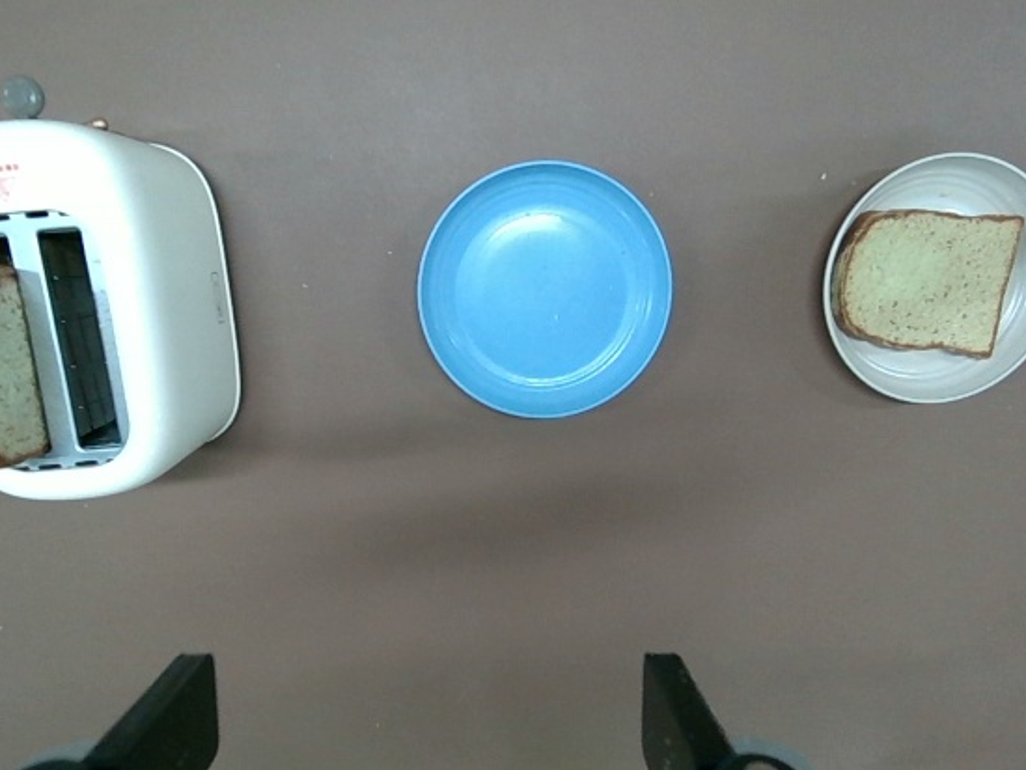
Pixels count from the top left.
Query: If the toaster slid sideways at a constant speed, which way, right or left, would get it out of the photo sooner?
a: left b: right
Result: a
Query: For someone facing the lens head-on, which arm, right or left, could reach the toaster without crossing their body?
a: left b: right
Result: b
